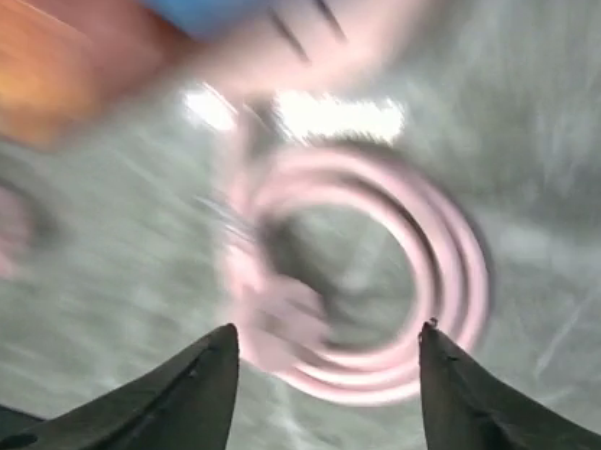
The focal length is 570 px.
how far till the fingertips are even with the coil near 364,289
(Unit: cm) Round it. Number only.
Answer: 6
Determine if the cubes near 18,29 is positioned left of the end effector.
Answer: Yes.
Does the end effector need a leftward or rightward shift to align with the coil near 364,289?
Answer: right
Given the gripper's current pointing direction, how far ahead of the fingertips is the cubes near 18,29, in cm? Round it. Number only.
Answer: 3
